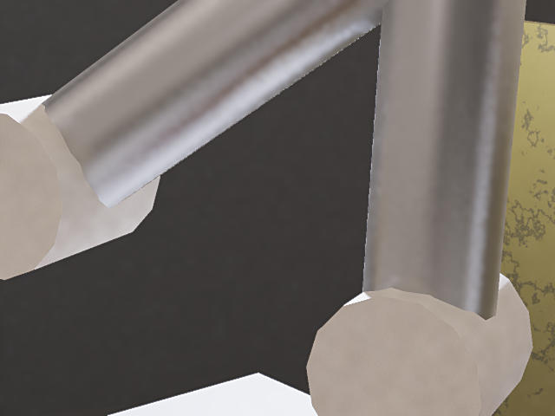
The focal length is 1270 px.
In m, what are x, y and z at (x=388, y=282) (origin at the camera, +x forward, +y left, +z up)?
(0.707, -0.062, -0.041)

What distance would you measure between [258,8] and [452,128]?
4.86 inches

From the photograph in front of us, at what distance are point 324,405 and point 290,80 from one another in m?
0.185

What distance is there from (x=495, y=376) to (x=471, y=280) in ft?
0.181

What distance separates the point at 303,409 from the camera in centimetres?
107.2

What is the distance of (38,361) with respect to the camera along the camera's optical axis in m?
3.289

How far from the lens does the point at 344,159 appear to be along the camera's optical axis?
137.49 inches

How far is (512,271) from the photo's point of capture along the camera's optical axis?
4.234 ft

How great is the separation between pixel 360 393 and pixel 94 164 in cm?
20.3

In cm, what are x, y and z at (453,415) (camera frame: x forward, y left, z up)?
(68.5, -9.5, -11.2)

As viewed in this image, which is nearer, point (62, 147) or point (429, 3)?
point (429, 3)

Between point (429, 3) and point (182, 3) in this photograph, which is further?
point (182, 3)

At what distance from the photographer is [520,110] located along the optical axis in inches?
49.60

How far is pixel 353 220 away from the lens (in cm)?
354.8

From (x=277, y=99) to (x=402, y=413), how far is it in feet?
8.878

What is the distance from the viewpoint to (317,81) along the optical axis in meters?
3.406

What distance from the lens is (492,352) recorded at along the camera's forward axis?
0.700 meters

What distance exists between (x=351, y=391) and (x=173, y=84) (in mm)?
199

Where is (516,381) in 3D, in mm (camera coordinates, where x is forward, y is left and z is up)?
(766, -143, -104)

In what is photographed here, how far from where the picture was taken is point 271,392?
1.106 meters
